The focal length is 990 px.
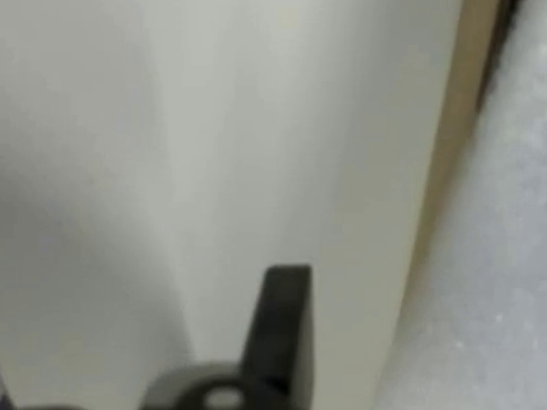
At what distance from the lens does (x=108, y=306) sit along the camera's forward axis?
219 mm

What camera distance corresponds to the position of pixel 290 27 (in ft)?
0.653

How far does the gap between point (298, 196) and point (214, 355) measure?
1.63 inches

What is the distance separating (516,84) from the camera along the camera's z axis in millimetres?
164

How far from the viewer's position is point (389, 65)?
20.2 centimetres

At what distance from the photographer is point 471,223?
0.171 metres

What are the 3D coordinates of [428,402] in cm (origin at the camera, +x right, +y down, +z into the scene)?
(2.8, 3.6, 17.9)

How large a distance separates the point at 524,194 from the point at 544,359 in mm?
31

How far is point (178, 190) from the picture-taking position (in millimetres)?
210

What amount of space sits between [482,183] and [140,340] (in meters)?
0.090

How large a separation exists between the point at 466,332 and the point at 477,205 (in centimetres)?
2.3

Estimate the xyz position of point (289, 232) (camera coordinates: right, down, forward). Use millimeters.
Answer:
(4, 6, 214)

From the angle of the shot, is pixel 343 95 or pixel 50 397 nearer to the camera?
pixel 343 95

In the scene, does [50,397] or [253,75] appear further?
[50,397]

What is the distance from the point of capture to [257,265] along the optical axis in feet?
0.710

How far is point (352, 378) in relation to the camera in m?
0.226

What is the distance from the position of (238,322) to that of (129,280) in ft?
0.083

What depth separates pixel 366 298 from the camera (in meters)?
0.219

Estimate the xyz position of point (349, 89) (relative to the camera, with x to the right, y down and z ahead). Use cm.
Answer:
(1.6, -2.4, 20.3)
